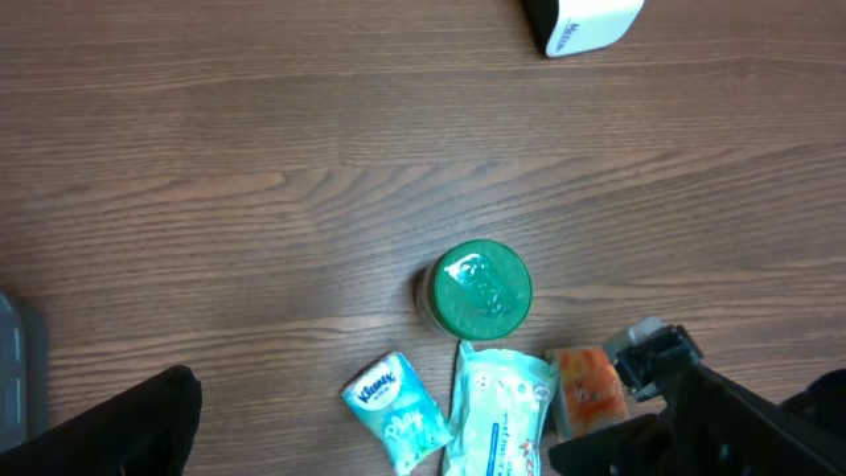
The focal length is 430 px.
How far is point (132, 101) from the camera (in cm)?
34.9
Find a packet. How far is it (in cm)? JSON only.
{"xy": [588, 402], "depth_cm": 32.5}
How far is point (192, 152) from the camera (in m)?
0.35
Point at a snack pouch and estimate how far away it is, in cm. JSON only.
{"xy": [506, 381], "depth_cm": 32.4}
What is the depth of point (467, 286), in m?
0.27
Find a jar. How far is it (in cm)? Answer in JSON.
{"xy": [473, 288], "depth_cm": 27.1}
